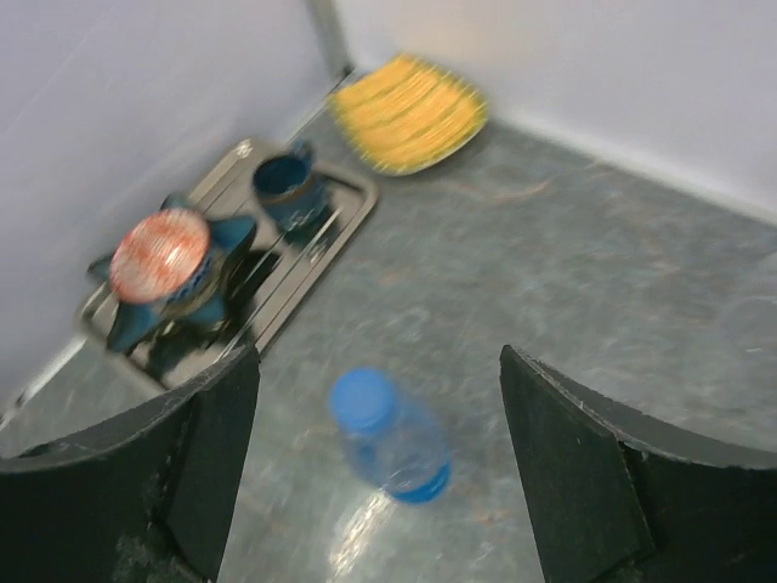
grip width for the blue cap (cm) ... 3.4
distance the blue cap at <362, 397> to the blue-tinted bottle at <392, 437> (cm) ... 3.7
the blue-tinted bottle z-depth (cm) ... 25.7
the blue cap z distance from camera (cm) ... 23.7
